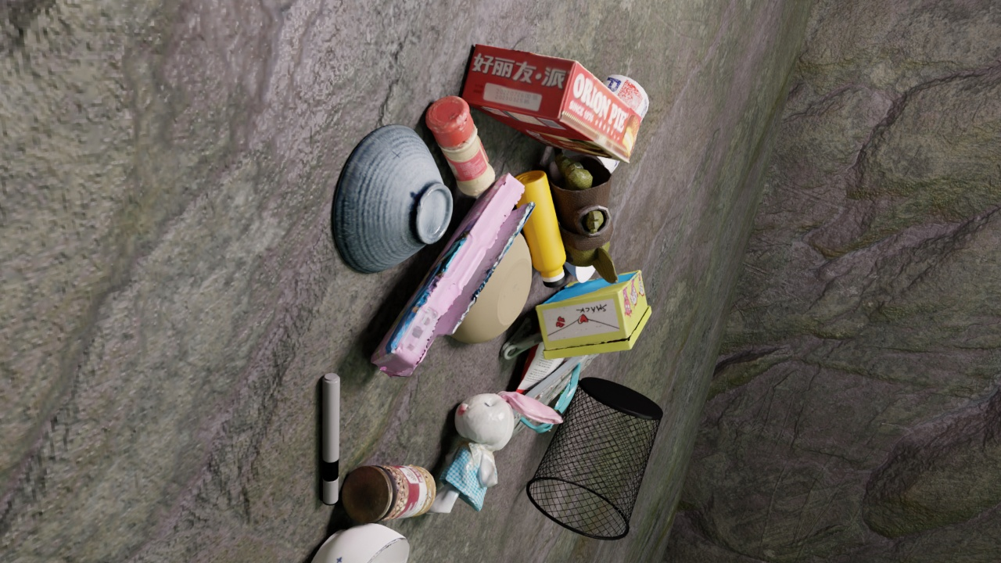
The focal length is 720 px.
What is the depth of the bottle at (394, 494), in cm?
75.8
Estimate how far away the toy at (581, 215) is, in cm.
90.8
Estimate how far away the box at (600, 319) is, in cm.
102.1
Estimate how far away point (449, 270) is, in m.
0.694
